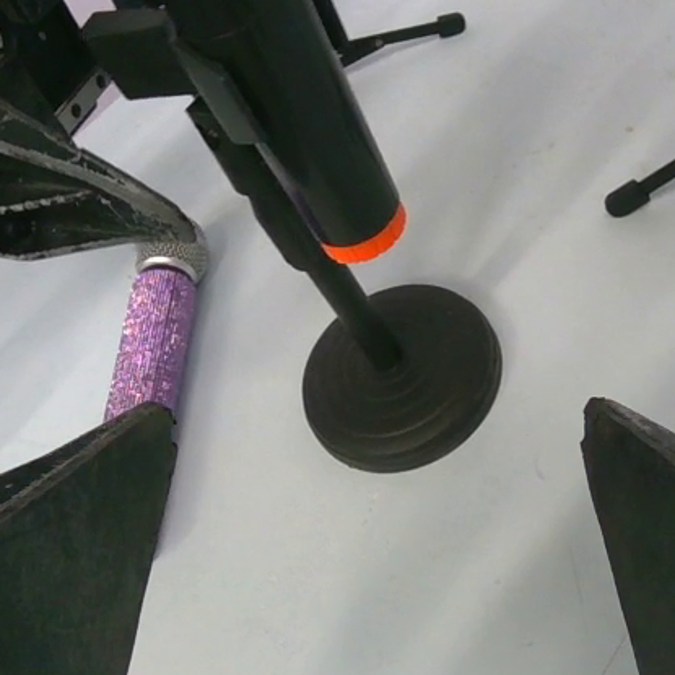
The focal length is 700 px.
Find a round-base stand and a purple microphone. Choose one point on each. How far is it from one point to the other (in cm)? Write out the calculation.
Round-base stand: at (391, 420), depth ≈ 35.1 cm
Purple microphone: at (156, 332), depth ≈ 42.4 cm
Difference across the image ≈ 14.8 cm
Depth difference = 42.4 − 35.1 = 7.3 cm
Total distance = √(difference across the image² + depth difference²) = √(14.8² + 7.3²) = 16.5 cm
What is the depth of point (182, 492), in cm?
39.3
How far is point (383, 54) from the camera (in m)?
0.57
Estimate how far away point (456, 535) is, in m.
0.32
